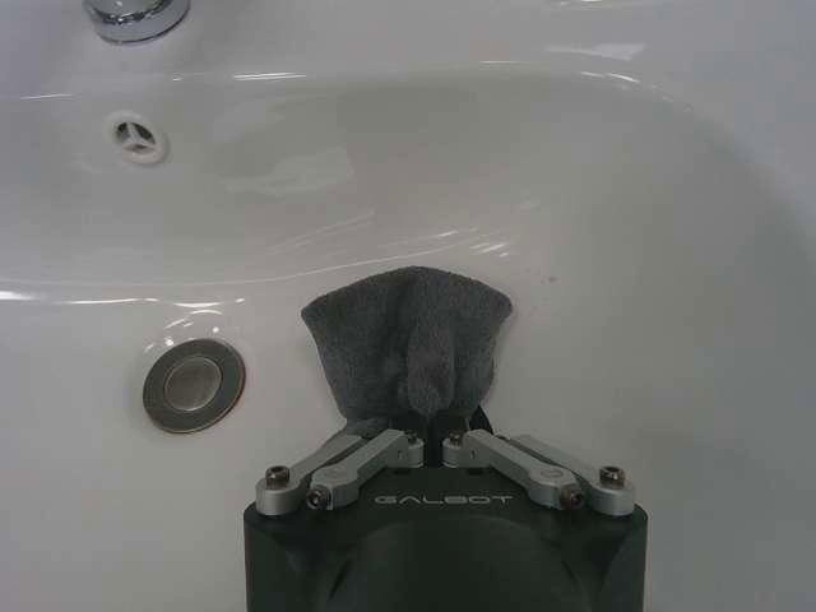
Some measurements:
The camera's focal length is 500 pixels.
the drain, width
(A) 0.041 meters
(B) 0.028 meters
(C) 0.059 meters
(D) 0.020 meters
C
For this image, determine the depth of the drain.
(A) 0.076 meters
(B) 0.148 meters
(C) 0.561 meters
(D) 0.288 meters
D
